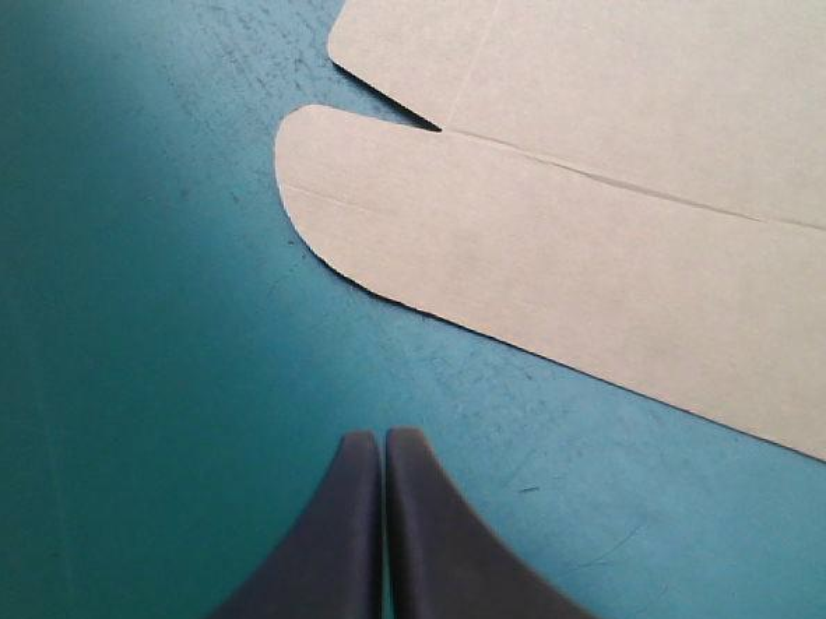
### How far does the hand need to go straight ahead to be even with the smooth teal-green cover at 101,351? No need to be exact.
26 centimetres.

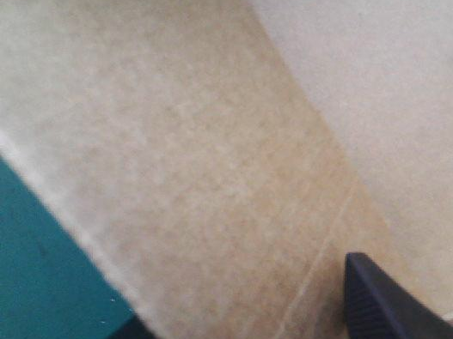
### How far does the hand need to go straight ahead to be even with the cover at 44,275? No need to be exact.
10 centimetres.

